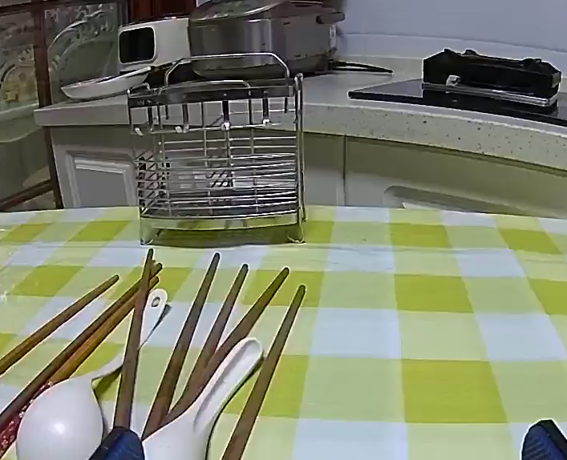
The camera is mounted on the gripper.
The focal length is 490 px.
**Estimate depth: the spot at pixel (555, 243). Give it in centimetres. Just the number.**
44.0

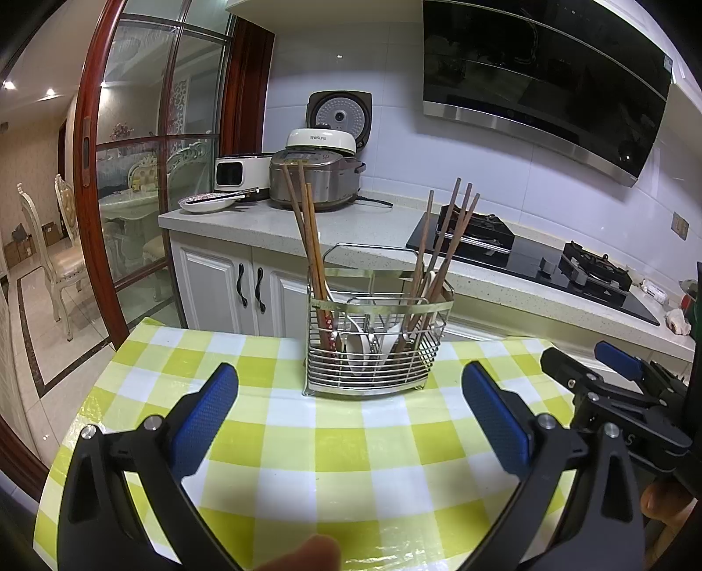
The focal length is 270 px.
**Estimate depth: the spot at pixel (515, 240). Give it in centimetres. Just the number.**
76.7

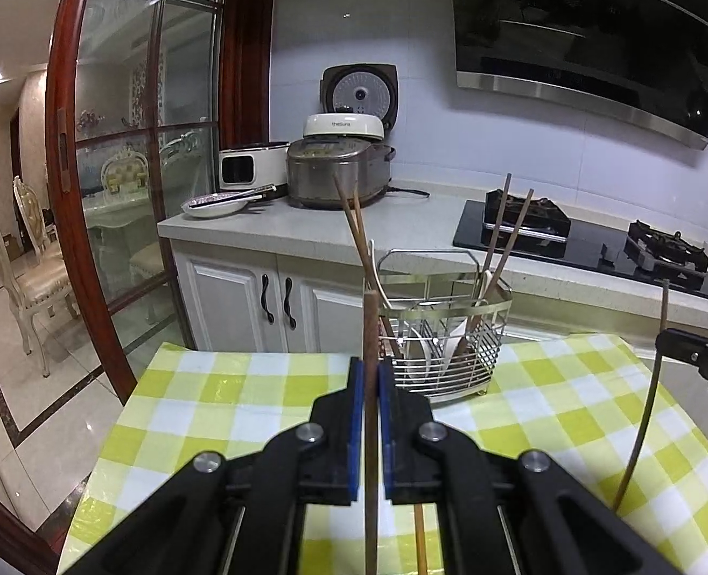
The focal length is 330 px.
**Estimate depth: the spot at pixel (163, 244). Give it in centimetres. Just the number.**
100.9

